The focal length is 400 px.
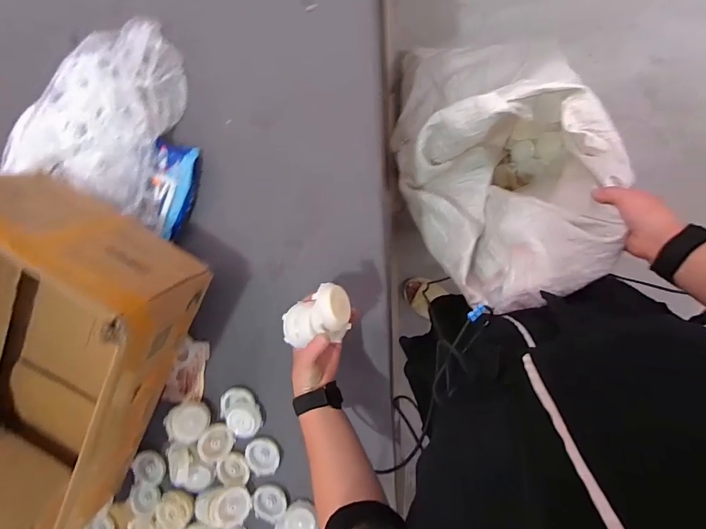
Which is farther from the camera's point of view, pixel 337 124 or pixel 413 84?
pixel 413 84

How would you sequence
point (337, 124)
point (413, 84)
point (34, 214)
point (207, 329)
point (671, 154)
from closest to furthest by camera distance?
point (34, 214) < point (337, 124) < point (207, 329) < point (413, 84) < point (671, 154)

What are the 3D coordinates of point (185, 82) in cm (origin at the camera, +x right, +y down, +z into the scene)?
(-26.4, -28.7, 63.4)

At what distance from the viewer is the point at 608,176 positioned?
50.3 cm

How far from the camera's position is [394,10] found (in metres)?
1.178

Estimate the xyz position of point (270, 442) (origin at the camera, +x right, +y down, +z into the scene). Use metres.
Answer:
(-0.139, 0.301, 0.677)

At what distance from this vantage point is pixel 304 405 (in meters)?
0.517

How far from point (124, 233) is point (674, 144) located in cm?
149.5

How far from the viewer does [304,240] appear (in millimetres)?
641

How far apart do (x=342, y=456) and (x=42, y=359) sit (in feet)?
2.033

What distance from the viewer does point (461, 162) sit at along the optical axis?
2.756 feet

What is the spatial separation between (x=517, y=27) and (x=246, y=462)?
1.381 meters

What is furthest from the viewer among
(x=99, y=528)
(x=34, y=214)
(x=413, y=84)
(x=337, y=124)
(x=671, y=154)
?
(x=671, y=154)

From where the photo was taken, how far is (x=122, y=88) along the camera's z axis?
0.604 m

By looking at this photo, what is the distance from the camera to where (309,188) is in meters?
0.629

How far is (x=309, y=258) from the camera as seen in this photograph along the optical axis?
0.642m

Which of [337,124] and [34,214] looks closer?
[34,214]

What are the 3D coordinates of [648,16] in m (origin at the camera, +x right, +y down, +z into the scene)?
(0.813, -0.681, 1.103)

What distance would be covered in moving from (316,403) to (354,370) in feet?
0.425

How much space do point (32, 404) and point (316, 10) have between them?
0.835m

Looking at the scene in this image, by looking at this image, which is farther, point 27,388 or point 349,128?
point 27,388

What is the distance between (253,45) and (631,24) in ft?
3.670

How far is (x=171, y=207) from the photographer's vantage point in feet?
2.082
